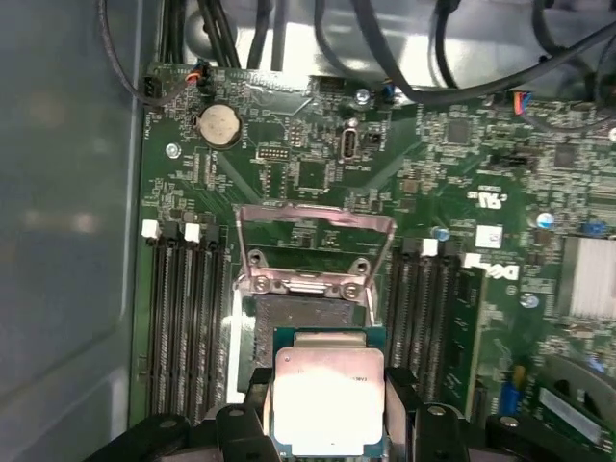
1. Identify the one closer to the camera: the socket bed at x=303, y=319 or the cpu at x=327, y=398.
It's the cpu.
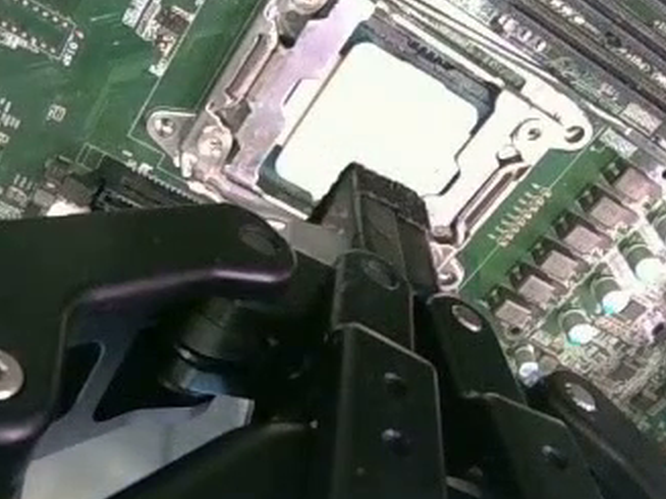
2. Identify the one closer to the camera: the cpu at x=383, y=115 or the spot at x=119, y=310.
It's the spot at x=119, y=310.
